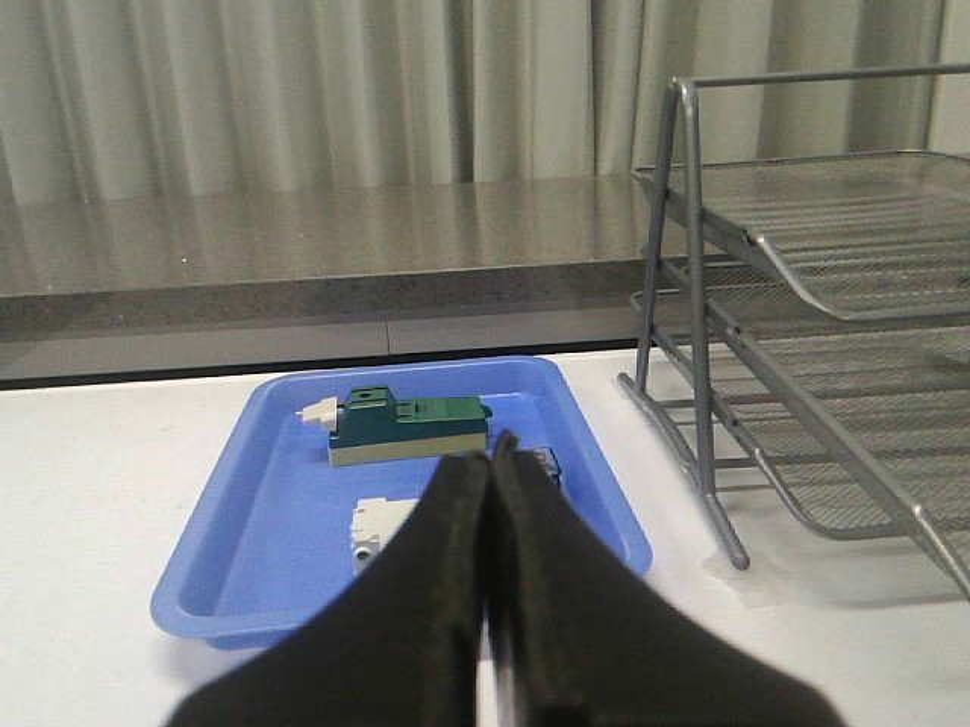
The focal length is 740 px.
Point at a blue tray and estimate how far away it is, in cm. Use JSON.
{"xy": [288, 514], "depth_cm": 49.5}
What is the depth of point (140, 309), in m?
0.720
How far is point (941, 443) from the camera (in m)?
0.516
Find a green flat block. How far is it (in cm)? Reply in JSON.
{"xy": [405, 426], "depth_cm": 55.0}
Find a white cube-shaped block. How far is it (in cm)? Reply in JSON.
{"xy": [381, 523], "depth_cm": 41.7}
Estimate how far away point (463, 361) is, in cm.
66.4
